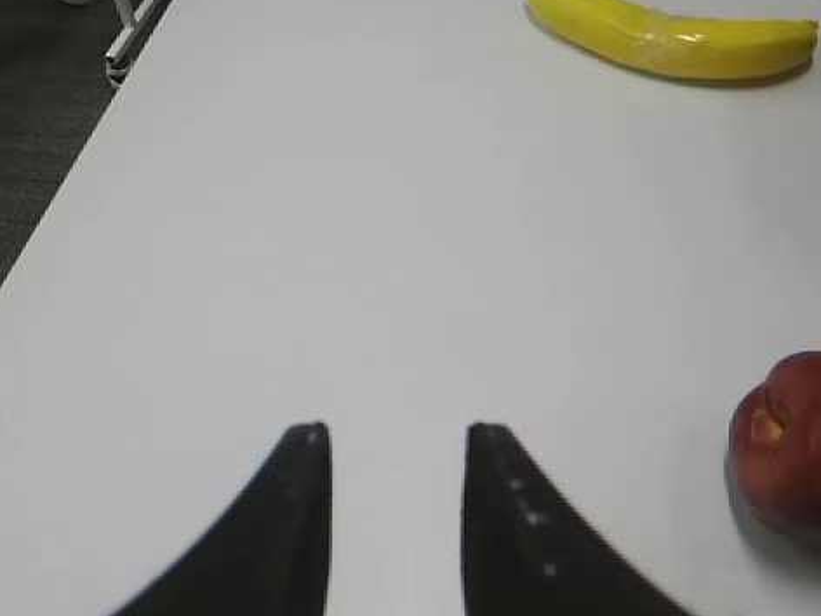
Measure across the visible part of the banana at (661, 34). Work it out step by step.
Real size: about 15.9 cm
Opposite edges: (527, 10), (809, 62)
Apparent size = sqrt((809 - 527)^2 + (62 - 10)^2) = 287 px
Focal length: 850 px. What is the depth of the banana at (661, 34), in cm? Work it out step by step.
Distance from the camera = focal length * real size / apparent size = 850 * 15.9 / 287 = 47.1 cm
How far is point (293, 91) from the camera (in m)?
0.509
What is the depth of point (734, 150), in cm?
44.3
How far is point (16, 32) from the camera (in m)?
1.805
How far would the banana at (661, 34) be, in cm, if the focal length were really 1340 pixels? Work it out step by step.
Distance from the camera = focal length * real size / apparent size = 1340 * 15.9 / 287 = 74.2 cm
